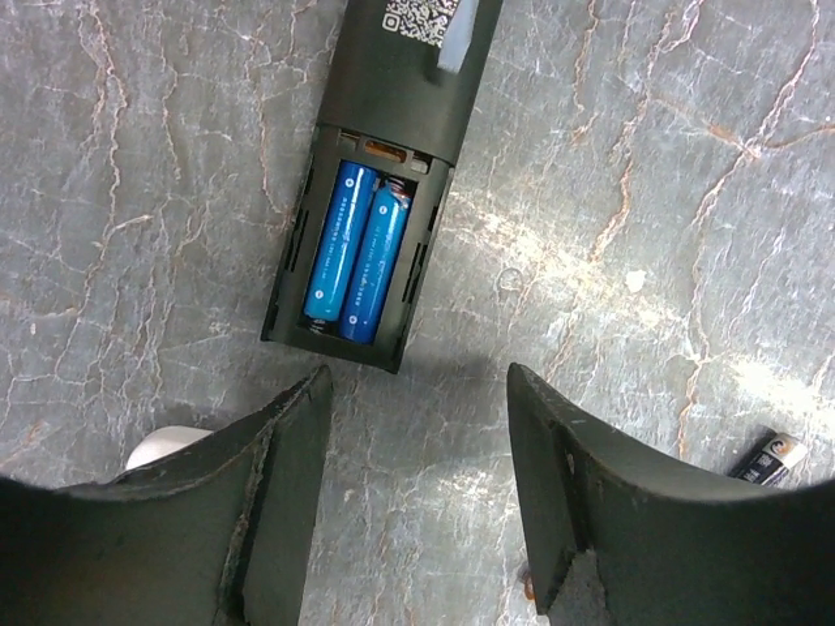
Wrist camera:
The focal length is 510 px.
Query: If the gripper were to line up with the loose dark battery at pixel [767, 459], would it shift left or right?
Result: right
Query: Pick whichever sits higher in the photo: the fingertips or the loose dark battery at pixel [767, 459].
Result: the fingertips
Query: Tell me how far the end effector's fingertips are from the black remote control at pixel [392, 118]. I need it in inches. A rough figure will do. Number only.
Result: 3
